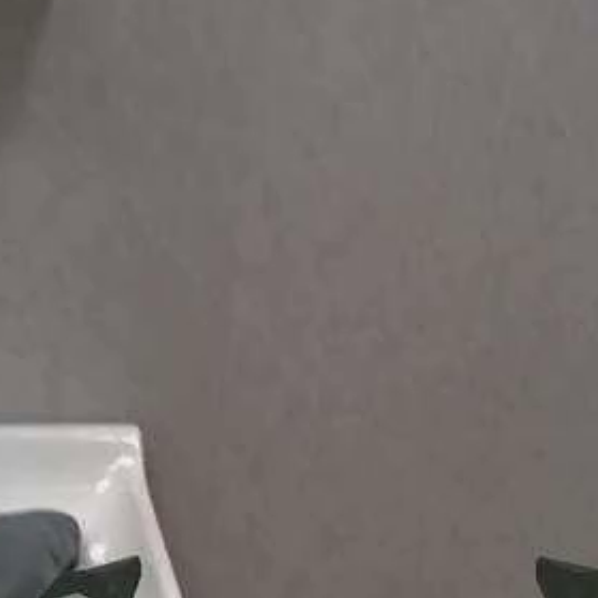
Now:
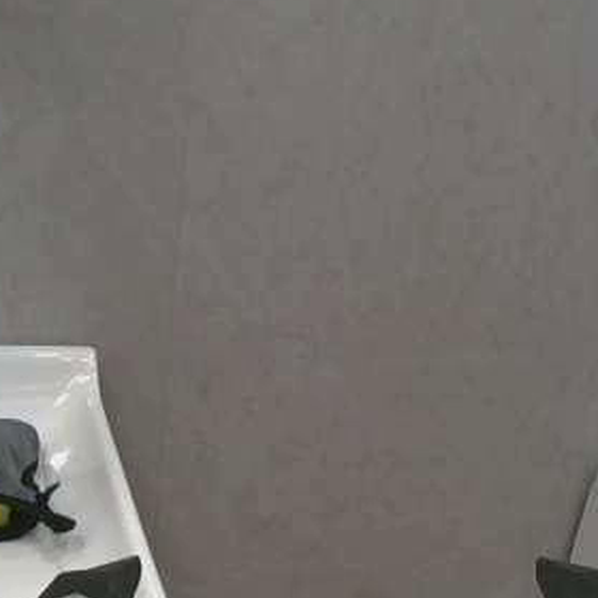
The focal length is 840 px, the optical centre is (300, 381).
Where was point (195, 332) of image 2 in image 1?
[246, 406]
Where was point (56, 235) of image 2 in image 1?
[99, 307]
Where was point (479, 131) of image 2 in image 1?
[550, 189]
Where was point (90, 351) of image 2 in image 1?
[134, 429]
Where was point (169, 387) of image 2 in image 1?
[218, 466]
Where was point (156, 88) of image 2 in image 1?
[208, 150]
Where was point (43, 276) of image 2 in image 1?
[85, 350]
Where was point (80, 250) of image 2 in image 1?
[124, 322]
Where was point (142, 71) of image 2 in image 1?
[192, 132]
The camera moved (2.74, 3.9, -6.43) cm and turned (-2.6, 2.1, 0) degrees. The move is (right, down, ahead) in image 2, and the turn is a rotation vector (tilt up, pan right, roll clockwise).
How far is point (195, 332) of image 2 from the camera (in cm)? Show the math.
Same point in image 1: (246, 406)
Lens distortion: small
With the camera's turn undone = (246, 406) rotated by (2.6, -2.1, 0) degrees = (215, 368)
Parallax in y = 368 − 332 = 36 px
Pixels from centre = 368 − 381 = -13 px
Depth = (focal length × move down − pixels from centre × move ahead) ÷ parallax = (840 × 3.9 − (-13) × (-6.43)) ÷ 36 = (3276 − 83.59) ÷ 36 = 3192.41 ÷ 36 = 88.7 cm
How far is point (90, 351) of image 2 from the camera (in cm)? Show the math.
Same point in image 1: (134, 429)
Lens distortion: small
With the camera's turn undone = (134, 429) rotated by (2.6, -2.1, 0) degrees = (102, 391)
Parallax in y = 391 − 351 = 40 px
Pixels from centre = 391 − 381 = 10 px
Depth = (focal length × move down − pixels from centre × move ahead) ÷ parallax = (840 × 3.9 − 10 × (-6.43)) ÷ 40 = (3276 − (-64.3)) ÷ 40 = 3340.3 ÷ 40 = 83.5 cm
